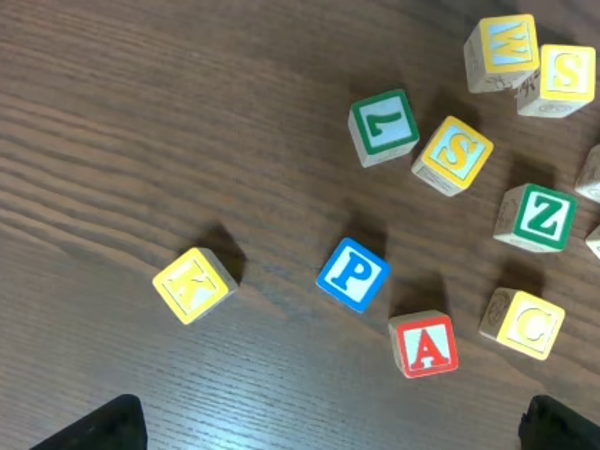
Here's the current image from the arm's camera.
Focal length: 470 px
Input: If this photo were printed on thin paper and held up to a light, would the blue block seen at (x=357, y=271) look to the right or left of the cube seen at (x=534, y=221) when seen from the back?
Output: Right
Input: After swapping the positions of the blue block seen at (x=357, y=271) and the cube seen at (x=534, y=221) in an editor, which side of the blue block seen at (x=357, y=271) is the cube seen at (x=534, y=221) on, left or right?
Output: Left
